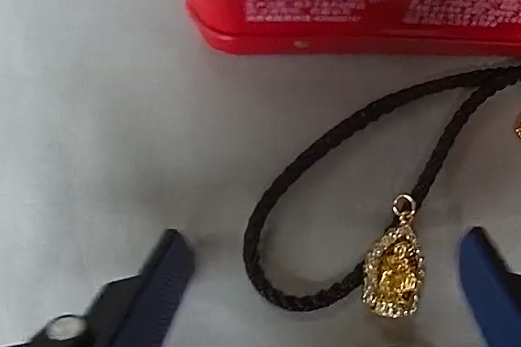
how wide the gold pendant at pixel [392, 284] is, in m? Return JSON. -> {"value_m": 0.014}
